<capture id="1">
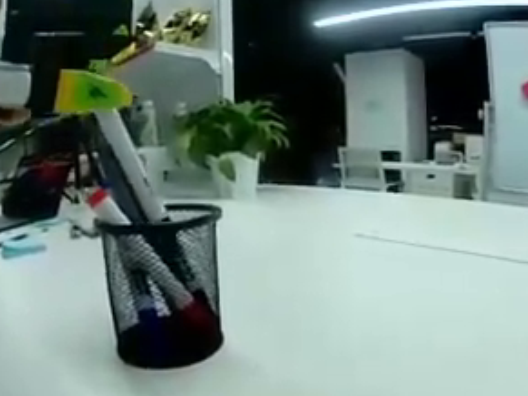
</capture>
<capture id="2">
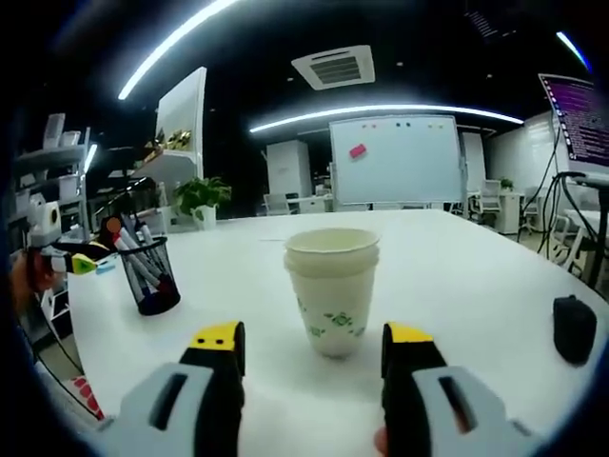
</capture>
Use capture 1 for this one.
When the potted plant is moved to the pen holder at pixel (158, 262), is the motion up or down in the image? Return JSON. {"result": "down"}
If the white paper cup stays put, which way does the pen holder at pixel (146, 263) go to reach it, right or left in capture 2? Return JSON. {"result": "right"}
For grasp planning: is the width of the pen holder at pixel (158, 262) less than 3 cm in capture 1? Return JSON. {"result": false}
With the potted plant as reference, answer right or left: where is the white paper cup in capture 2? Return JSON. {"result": "right"}
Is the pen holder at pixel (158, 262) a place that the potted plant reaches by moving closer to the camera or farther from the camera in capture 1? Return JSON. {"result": "closer"}
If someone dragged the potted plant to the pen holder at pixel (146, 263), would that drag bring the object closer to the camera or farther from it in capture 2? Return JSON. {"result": "closer"}
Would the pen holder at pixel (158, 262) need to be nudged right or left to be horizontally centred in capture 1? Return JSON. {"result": "right"}
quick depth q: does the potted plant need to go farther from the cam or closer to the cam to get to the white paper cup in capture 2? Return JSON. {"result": "closer"}
